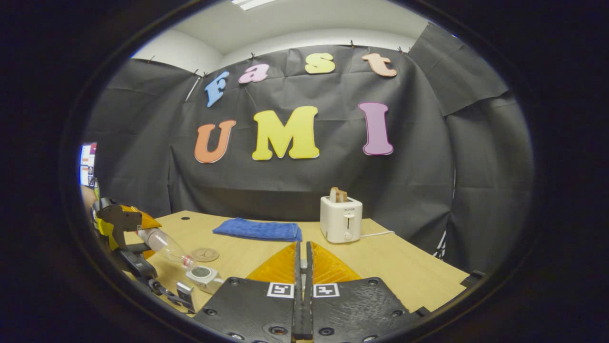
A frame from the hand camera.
is point (201, 257) more distant from the lens than point (387, 196)
Format: JSON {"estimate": false}
Give the depth of point (271, 169) relative to the camera. (in metres) No need to be exact. Format: JSON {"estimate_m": 0.77}
For the log: distance between point (366, 89) and point (271, 169) (metres)? No need to be exact. Format: JSON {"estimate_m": 0.74}
What's the z-distance of point (366, 89) from the camera (metres)? No need to be exact. Format: JSON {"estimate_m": 0.69}
What is the distance between the camera and point (372, 103) (metres)? No need to be exact. Format: JSON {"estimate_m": 0.66}
Depth to point (295, 226), please. (in metres) No need to be exact. Format: JSON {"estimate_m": 0.64}
i need the depth for point (383, 188)
(in metres) No need to be exact. Format: JSON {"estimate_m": 0.67}
